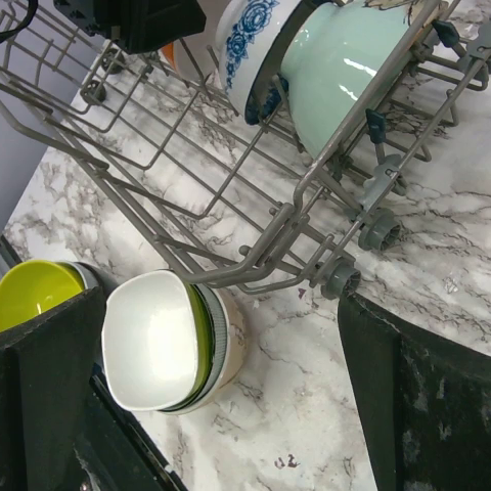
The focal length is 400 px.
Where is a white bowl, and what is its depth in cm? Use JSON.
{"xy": [149, 343], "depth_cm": 35.2}
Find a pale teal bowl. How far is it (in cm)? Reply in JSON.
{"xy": [344, 72], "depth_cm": 22.7}
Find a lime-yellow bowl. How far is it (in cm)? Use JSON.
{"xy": [32, 292], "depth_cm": 42.0}
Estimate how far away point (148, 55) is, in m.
0.520
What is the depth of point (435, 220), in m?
0.303
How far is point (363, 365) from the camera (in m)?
0.118
